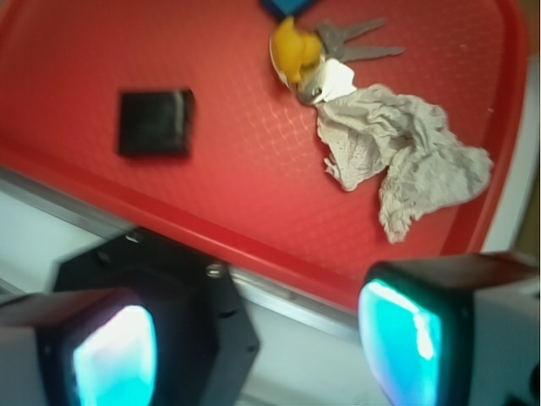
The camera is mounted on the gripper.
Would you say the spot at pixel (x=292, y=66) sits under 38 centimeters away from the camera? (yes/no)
yes

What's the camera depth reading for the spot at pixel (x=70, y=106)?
19 centimeters

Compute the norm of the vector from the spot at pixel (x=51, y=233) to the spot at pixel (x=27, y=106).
10 centimeters

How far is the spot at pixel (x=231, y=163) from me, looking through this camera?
19 centimeters

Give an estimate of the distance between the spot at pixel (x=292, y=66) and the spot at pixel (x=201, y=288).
15 centimeters

